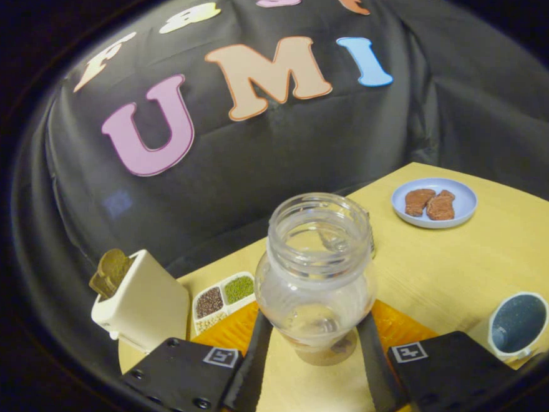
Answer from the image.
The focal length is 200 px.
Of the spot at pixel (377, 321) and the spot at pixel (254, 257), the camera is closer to the spot at pixel (377, 321).
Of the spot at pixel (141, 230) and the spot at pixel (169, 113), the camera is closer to the spot at pixel (169, 113).
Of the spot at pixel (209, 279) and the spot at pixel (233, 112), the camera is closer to the spot at pixel (209, 279).
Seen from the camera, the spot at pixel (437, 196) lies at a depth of 37.0 cm.
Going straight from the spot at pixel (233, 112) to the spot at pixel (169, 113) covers 19.5 cm.
